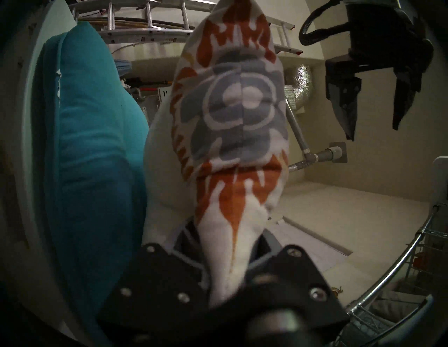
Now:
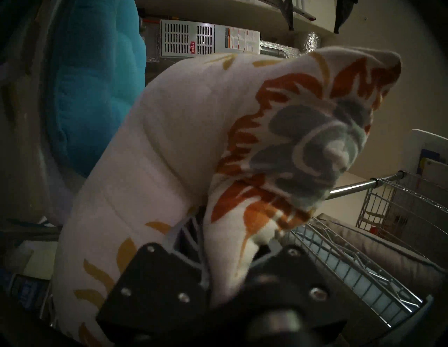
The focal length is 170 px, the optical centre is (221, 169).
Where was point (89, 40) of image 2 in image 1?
[110, 235]
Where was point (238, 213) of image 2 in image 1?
moved
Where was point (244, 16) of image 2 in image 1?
hidden
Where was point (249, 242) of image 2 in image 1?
moved
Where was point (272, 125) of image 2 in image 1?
moved
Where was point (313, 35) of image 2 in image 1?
[302, 67]
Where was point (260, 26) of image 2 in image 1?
hidden
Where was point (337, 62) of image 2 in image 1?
moved
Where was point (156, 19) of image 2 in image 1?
[152, 87]
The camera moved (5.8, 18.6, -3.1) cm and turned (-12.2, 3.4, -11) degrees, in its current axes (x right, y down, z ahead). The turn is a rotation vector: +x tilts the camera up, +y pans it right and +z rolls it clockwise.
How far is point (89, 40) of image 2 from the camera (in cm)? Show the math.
Match in image 1: (110, 235)
Lens distortion: too large to triangulate
Estimated depth ≈ 18.1 cm
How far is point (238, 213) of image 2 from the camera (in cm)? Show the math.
Match in image 1: it moved, so can't triangulate
Estimated depth ≈ 7.8 cm
